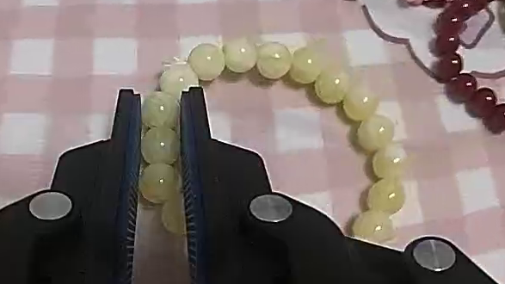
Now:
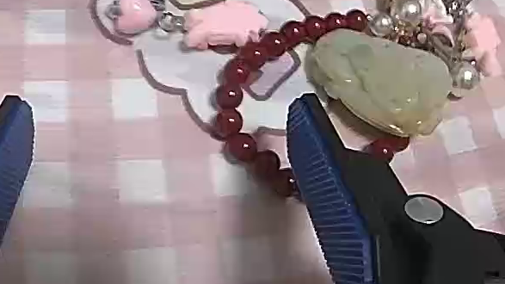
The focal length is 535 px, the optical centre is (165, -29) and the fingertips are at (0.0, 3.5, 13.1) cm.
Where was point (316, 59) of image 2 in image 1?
out of view
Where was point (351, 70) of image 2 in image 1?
out of view
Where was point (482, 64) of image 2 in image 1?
out of view
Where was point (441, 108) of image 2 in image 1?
out of view
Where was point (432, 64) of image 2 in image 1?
out of view
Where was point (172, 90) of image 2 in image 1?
[397, 39]
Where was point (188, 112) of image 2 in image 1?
[413, 59]
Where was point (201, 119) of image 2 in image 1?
[424, 64]
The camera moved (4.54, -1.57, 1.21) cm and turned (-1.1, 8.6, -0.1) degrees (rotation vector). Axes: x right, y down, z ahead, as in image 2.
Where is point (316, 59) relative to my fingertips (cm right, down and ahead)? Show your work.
Same point in image 1: out of view, so can't triangulate
Depth by eye ≈ 15.2 cm
Right of the camera ≈ 4.5 cm
Down from the camera ≈ 2.6 cm
From the fingertips = (right, down, depth) − fingertips = (4.5, 2.6, 15.2) − (0.0, 3.5, 13.1) = (4.5, -0.9, 2.1) cm
Would closing now pinch that exact spot? no
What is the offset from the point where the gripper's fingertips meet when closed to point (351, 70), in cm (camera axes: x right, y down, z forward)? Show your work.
Same point in image 1: out of view, so can't triangulate
Depth by eye ≈ 14.8 cm
Right of the camera ≈ 5.4 cm
Down from the camera ≈ 2.9 cm
From the fingertips = (right, down, depth) − fingertips = (5.4, 2.9, 14.8) − (0.0, 3.5, 13.1) = (5.4, -0.6, 1.7) cm
Would closing now pinch that exact spot? no
